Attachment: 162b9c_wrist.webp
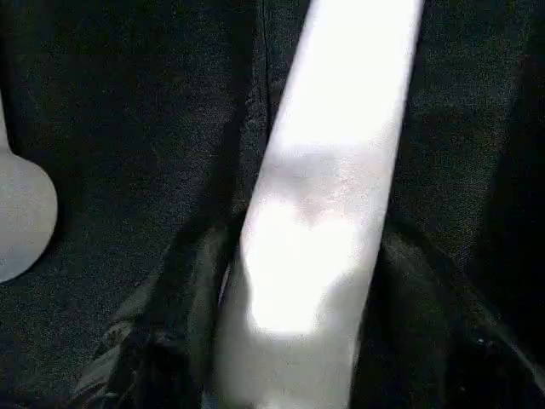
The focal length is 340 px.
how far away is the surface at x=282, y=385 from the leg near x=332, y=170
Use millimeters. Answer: 52
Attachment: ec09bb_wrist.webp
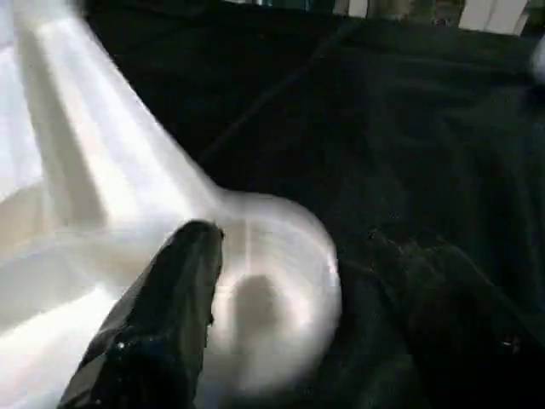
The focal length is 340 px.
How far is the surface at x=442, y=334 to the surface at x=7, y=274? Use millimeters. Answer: 152
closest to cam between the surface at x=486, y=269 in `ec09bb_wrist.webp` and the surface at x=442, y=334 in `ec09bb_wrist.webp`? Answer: surface at x=442, y=334 in `ec09bb_wrist.webp`
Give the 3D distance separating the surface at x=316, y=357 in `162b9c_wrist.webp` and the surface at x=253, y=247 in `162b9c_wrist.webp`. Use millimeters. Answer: 29
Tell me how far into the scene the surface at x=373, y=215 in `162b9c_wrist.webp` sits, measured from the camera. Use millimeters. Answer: 85
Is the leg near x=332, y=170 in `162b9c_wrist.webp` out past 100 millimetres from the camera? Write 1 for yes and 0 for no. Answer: 0
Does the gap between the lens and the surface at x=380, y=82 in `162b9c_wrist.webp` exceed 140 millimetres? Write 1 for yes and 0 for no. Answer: 0
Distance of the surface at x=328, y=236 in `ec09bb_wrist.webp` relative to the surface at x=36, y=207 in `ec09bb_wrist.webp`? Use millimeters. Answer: 139
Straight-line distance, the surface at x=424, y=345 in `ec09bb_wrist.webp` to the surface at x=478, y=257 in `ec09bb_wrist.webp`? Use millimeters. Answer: 90
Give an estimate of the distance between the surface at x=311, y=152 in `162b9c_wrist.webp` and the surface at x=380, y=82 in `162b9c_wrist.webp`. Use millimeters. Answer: 29
